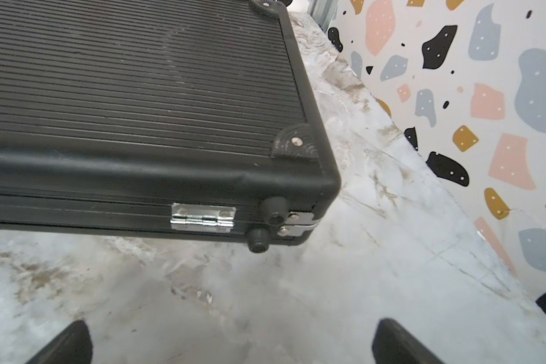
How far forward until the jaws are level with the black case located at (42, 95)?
about 8.3 cm
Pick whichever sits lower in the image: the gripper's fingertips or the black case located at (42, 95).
the gripper's fingertips
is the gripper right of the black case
yes
